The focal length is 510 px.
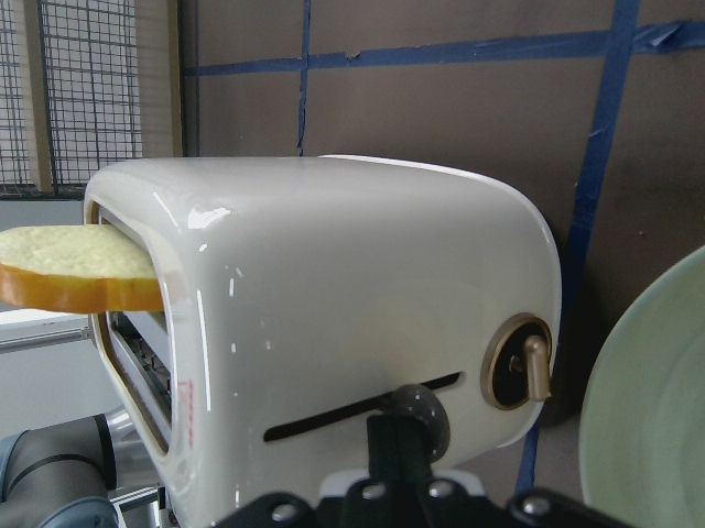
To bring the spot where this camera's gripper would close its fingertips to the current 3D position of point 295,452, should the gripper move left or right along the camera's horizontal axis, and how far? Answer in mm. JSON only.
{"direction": "left", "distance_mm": 30}

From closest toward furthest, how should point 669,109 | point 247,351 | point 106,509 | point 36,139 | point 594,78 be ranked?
point 247,351 < point 669,109 < point 594,78 < point 36,139 < point 106,509

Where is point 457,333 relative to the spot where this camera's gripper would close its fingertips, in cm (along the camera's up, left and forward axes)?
(3.4, -2.4, 2.1)

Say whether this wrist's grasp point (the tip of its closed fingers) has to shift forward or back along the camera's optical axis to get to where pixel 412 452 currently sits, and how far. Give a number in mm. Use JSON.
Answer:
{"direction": "back", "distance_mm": 28}

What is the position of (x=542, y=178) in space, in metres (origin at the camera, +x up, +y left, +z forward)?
(0.037, -0.083, 0.230)

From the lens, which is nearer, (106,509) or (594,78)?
(594,78)

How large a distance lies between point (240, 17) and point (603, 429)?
44.8 centimetres

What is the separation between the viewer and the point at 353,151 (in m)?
0.347

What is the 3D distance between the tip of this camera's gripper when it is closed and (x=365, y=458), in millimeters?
12

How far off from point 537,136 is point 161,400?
0.669 ft

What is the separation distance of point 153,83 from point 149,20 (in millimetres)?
74

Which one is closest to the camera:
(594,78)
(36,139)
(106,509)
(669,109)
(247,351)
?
(247,351)

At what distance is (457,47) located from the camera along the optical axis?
0.860ft

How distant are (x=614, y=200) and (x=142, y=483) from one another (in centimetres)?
76.5

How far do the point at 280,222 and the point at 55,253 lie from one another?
90 millimetres

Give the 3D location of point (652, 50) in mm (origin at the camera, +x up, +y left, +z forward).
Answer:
(78, -108, 186)

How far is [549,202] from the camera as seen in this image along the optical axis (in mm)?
229

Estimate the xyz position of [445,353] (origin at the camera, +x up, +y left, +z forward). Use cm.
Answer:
(-3.3, -3.0, 17.9)

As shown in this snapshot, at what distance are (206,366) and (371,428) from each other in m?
0.050

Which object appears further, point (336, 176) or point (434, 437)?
point (336, 176)

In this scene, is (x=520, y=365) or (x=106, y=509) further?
(x=106, y=509)

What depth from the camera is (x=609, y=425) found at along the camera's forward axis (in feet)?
0.631

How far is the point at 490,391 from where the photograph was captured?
0.189m

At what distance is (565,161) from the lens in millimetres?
220

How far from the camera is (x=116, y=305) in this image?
178mm

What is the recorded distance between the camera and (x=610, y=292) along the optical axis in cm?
21.0

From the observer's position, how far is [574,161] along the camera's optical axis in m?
0.216
